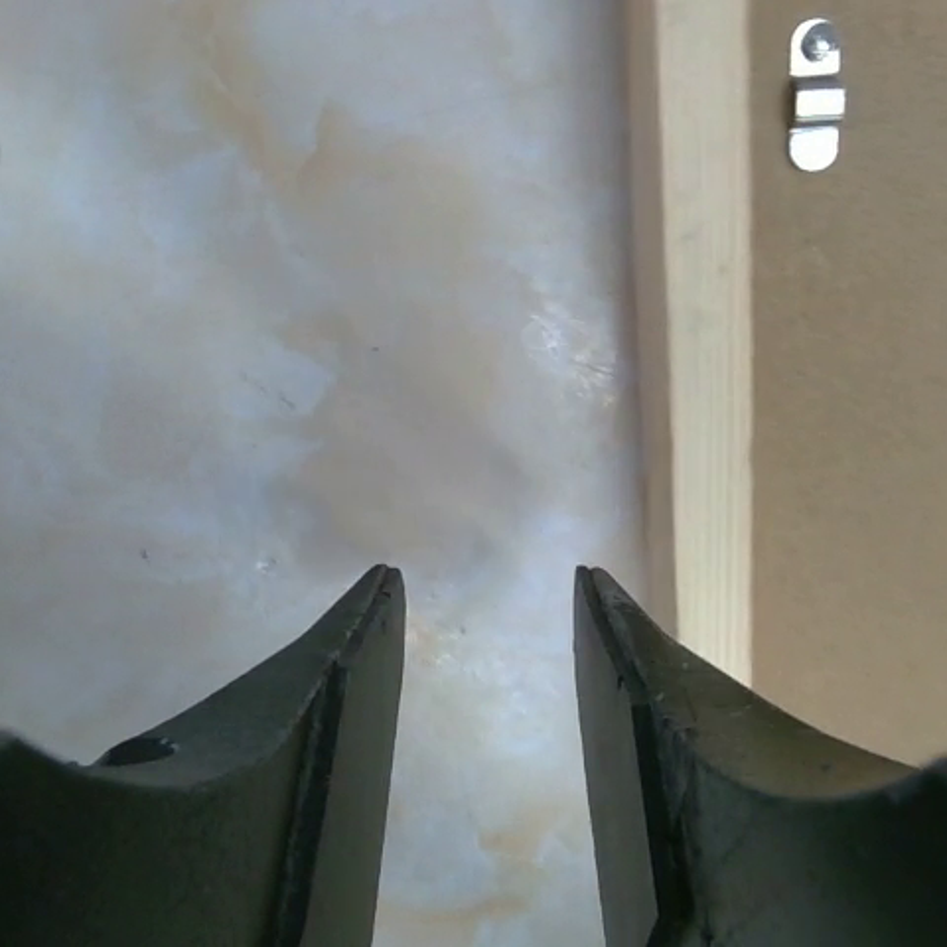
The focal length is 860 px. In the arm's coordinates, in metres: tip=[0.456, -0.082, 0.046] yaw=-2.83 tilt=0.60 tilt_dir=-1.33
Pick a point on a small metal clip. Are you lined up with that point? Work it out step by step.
Small metal clip: pixel (813, 50)
Going straight down, the gripper lands at: (482, 537)
Gap right in the image ≈ 0.058 m
Gap up in the image ≈ 0.091 m
Image right, in the arm's axes = (cos(yaw), sin(yaw)) = (cos(-2.83), sin(-2.83)) = (-0.952, -0.307)
Image up, in the arm's axes = (-sin(yaw), cos(yaw)) = (0.307, -0.952)
Move = gap right * image right + gap up * image up = 0.058 * (-0.952, -0.307) + 0.091 * (0.307, -0.952) = (-0.027, -0.104) m
Goal = tip + move = (0.456, -0.082) + (-0.027, -0.104) = (0.429, -0.186) m
Length of the move = sqrt((-0.027)^2 + (-0.104)^2) = 0.107 m
Lined up (within 0.02 m)? 0.107 >= 0.02, so no
